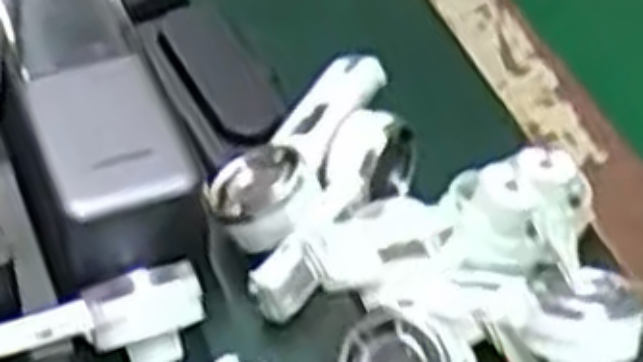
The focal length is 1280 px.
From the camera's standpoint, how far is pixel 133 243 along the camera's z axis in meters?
0.455

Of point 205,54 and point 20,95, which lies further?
point 205,54

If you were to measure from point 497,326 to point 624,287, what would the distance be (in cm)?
4.4

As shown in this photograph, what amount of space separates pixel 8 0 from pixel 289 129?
12.5cm

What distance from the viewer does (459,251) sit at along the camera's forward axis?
1.475 feet

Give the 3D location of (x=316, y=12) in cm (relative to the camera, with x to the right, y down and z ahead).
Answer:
(-0.2, -8.4, 63.8)

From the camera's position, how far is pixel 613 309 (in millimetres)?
413

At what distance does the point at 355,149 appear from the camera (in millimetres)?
482

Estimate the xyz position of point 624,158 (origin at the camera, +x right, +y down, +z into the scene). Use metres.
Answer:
(0.131, -0.009, 0.547)

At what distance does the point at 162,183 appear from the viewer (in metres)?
0.452

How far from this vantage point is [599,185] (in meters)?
0.524

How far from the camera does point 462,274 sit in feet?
1.464

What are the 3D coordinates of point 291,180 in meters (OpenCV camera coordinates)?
(-0.011, 0.000, 0.472)

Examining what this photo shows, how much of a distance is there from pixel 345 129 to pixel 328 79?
0.033 metres

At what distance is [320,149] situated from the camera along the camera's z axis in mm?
490

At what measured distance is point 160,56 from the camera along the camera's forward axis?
539mm

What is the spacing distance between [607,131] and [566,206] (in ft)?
0.280

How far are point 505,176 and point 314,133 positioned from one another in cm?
8.0

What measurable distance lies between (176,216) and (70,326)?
53 millimetres
